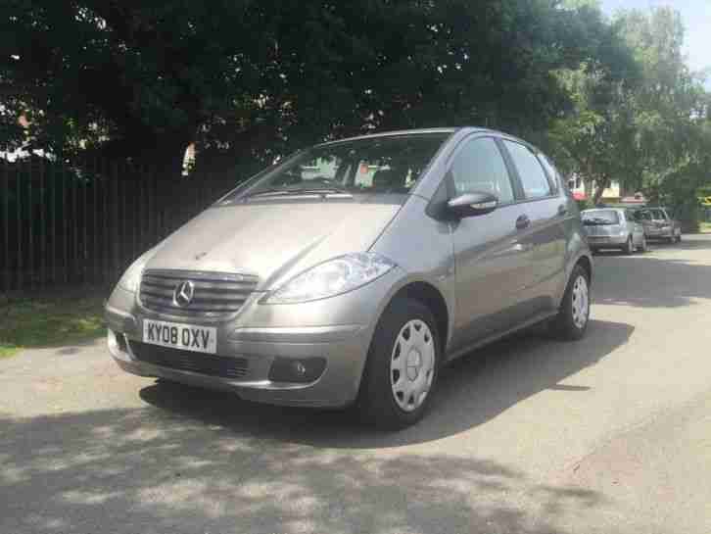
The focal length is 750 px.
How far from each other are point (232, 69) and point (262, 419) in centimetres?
640

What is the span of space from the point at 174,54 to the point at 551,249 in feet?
19.8

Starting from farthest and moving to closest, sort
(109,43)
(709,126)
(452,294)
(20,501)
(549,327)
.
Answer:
1. (709,126)
2. (109,43)
3. (549,327)
4. (452,294)
5. (20,501)

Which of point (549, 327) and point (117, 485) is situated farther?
point (549, 327)

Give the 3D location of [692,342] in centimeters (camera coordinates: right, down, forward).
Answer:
(314, 70, 698)

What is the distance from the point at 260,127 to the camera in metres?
10.7

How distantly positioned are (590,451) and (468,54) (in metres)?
8.63

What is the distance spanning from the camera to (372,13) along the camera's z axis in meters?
10.4

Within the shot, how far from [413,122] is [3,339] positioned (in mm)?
6775

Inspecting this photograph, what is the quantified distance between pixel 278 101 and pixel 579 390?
674 centimetres

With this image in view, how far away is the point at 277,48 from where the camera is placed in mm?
10297

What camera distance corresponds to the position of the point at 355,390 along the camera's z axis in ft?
12.9

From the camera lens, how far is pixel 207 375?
4.03m

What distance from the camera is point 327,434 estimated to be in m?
4.14

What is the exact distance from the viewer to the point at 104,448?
393 centimetres

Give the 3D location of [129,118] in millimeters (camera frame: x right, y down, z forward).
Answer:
(-3336, -2200, 11094)

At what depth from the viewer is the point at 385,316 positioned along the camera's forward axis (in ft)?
13.3

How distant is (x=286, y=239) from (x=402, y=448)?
1320 millimetres

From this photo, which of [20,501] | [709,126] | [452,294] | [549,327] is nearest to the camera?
[20,501]

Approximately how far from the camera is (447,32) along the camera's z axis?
11.2 meters

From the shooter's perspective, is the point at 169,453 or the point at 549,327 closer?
the point at 169,453

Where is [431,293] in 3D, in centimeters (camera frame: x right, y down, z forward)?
(45, 16, 449)

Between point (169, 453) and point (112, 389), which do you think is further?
point (112, 389)
